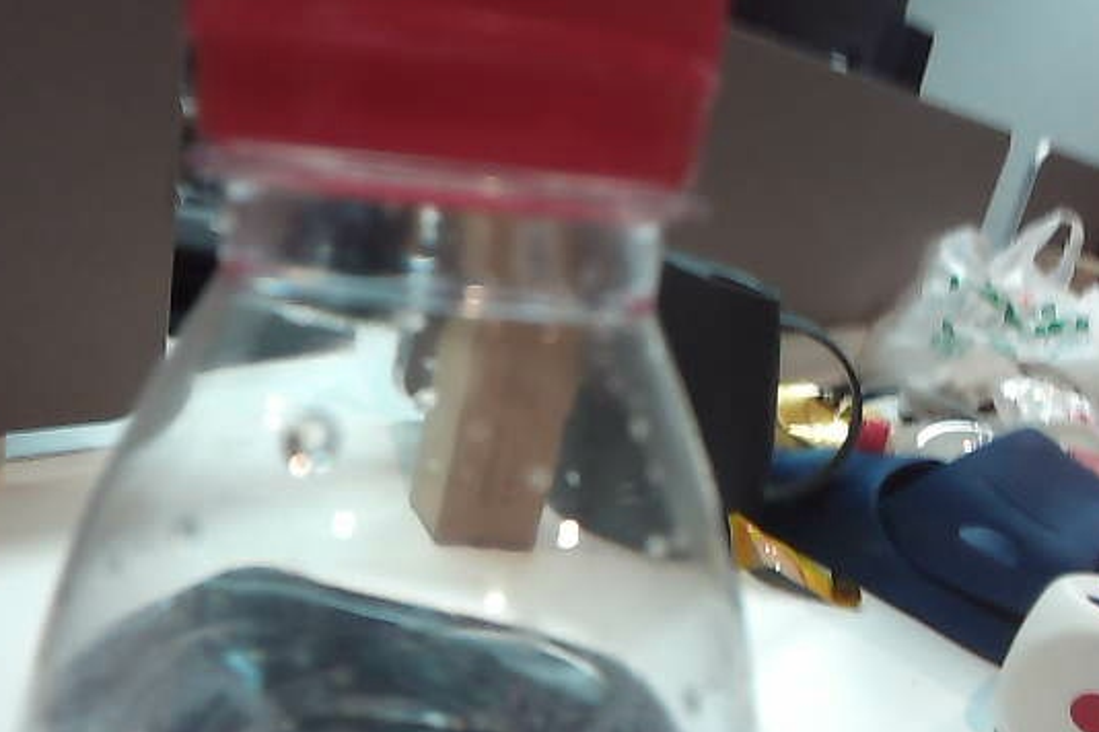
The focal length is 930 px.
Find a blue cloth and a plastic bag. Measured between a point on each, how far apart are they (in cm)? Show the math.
Blue cloth: pixel (960, 543), depth ≈ 53.0 cm
Plastic bag: pixel (1003, 317), depth ≈ 108.0 cm
Gap across the image ≈ 38.5 cm
Depth gap = 108.0 - 53.0 = 55.0 cm
Total distance = sqrt(gap across the image^2 + depth gap^2) = sqrt(38.5^2 + 55.0^2) = 67.1 cm
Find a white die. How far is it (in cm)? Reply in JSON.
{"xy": [1079, 689], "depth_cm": 41.4}
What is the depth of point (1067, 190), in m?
1.616
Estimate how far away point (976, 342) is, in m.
1.033
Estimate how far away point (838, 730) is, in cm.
44.4
